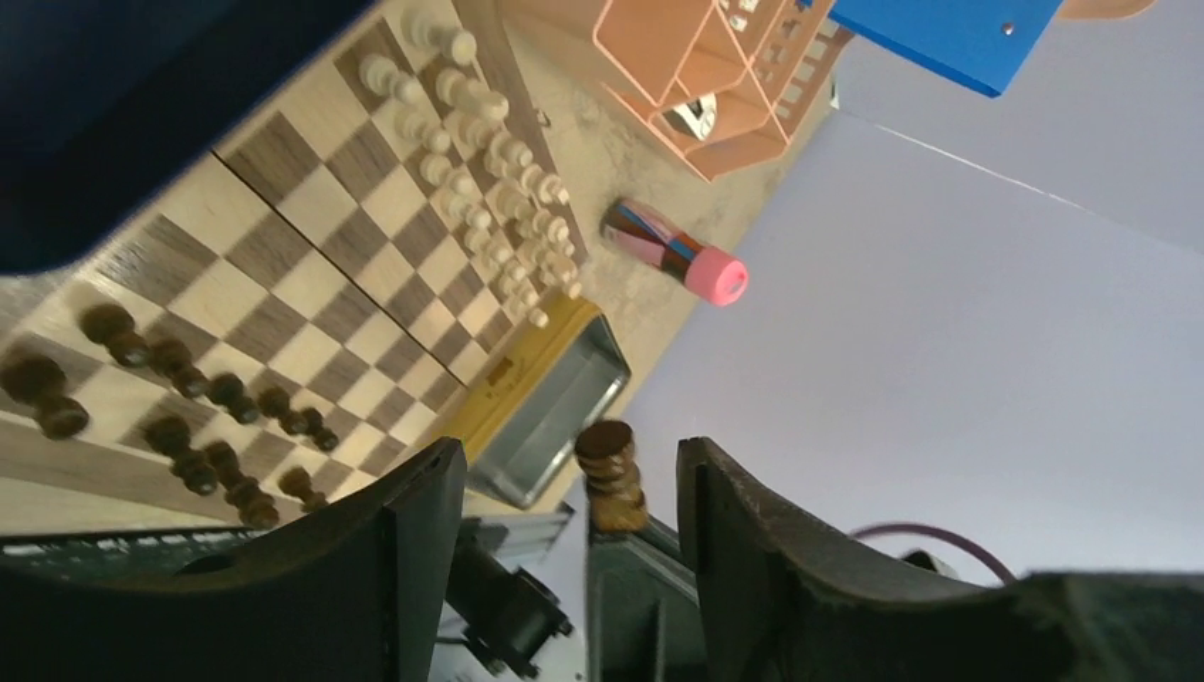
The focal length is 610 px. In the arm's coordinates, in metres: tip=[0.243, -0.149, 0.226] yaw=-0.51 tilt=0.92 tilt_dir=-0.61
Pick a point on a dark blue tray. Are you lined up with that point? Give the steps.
Dark blue tray: at (135, 77)
Going straight down, the gripper lands at: (170, 159)
Gap right in the image ≈ 0.010 m (measured in the arm's xy plane; from this camera angle, the point appears left of the landing spot)
Gap up in the image ≈ 0.019 m
Image right, in the arm's axes = (cos(yaw), sin(yaw)) = (cos(-0.51), sin(-0.51)) = (0.873, -0.488)
Image up, in the arm's axes = (-sin(yaw), cos(yaw)) = (0.488, 0.873)
Move = gap right × image right + gap up × image up = 0.010 × (0.873, -0.488) + 0.019 × (0.488, 0.873) = (0.018, 0.012) m
New position = tip + move = (0.243, -0.149) + (0.018, 0.012) = (0.261, -0.137) m
Distance to move = √(0.018² + 0.012²) = 0.022 m
Lined up (within 0.02 m)? 0.022 ≥ 0.02, so no
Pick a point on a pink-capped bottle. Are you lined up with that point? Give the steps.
Pink-capped bottle: at (713, 273)
Going straight down, the gripper lands at: (170, 159)
Gap right in the image ≈ 0.273 m
Gap up in the image ≈ -0.217 m
Image right, in the arm's axes = (cos(yaw), sin(yaw)) = (cos(-0.51), sin(-0.51)) = (0.873, -0.488)
Image up, in the arm's axes = (-sin(yaw), cos(yaw)) = (0.488, 0.873)
Move = gap right × image right + gap up × image up = 0.273 × (0.873, -0.488) + (-0.217) × (0.488, 0.873) = (0.132, -0.323) m
New position = tip + move = (0.243, -0.149) + (0.132, -0.323) = (0.375, -0.472) m
Distance to move = √(0.132² + (-0.323)²) = 0.349 m
Lined up (within 0.02 m)? 0.349 ≥ 0.02, so no
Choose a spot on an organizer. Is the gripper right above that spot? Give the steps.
Organizer: at (662, 53)
Going straight down, the gripper lands at: (170, 159)
Gap right in the image ≈ 0.231 m
Gap up in the image ≈ -0.034 m (measured in the arm's xy plane; from this camera angle, the point appears above the landing spot)
Image right, in the arm's axes = (cos(yaw), sin(yaw)) = (cos(-0.51), sin(-0.51)) = (0.873, -0.488)
Image up, in the arm's axes = (-sin(yaw), cos(yaw)) = (0.488, 0.873)
Move = gap right × image right + gap up × image up = 0.231 × (0.873, -0.488) + (-0.034) × (0.488, 0.873) = (0.185, -0.142) m
New position = tip + move = (0.243, -0.149) + (0.185, -0.142) = (0.428, -0.291) m
Distance to move = √(0.185² + (-0.142)²) = 0.233 m
Lined up (within 0.02 m)? 0.233 ≥ 0.02, so no
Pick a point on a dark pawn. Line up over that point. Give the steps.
Dark pawn: at (31, 377)
Going straight down, the gripper lands at: (170, 159)
Gap right in the image ≈ -0.079 m
Gap up in the image ≈ -0.047 m
Image right, in the arm's axes = (cos(yaw), sin(yaw)) = (cos(-0.51), sin(-0.51)) = (0.873, -0.488)
Image up, in the arm's axes = (-sin(yaw), cos(yaw)) = (0.488, 0.873)
Move = gap right × image right + gap up × image up = -0.079 × (0.873, -0.488) + (-0.047) × (0.488, 0.873) = (-0.092, -0.002) m
New position = tip + move = (0.243, -0.149) + (-0.092, -0.002) = (0.151, -0.151) m
Distance to move = √((-0.092)² + (-0.002)²) = 0.092 m
Lined up before moving (within 0.02 m)? 0.092 ≥ 0.02, so no
